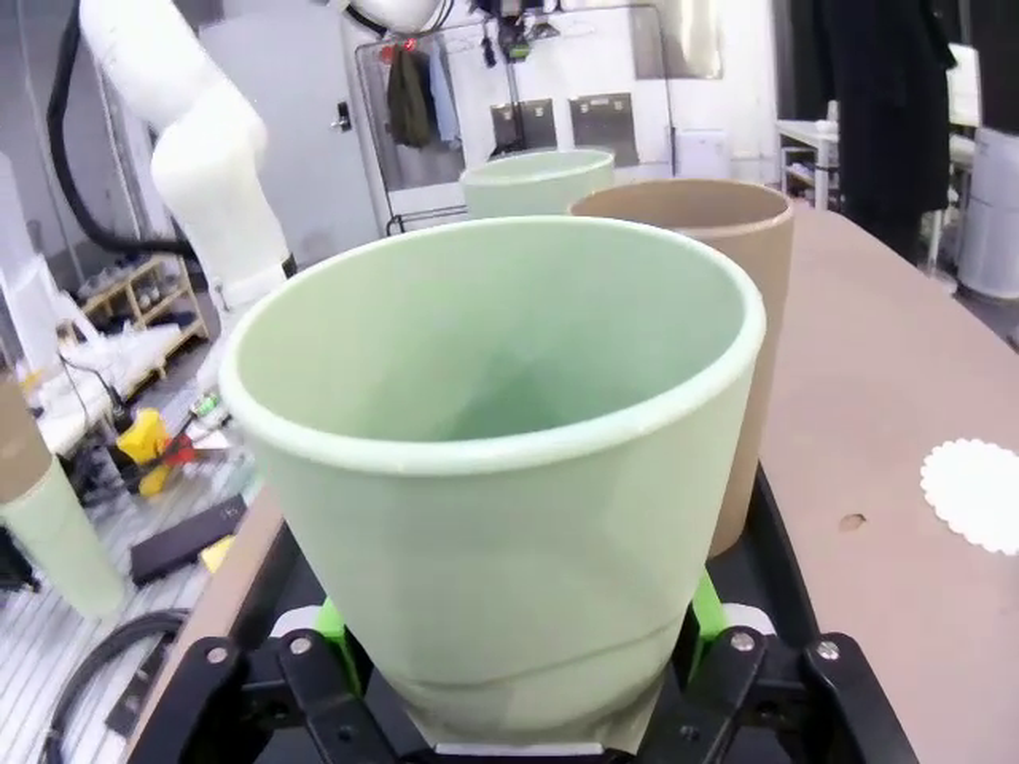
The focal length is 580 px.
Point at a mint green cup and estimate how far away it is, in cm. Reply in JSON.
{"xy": [535, 182], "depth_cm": 26.9}
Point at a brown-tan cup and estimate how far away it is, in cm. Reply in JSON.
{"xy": [702, 202], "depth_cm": 23.0}
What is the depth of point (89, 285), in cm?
240.4
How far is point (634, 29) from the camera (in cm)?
312.0
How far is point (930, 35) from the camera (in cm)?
124.7
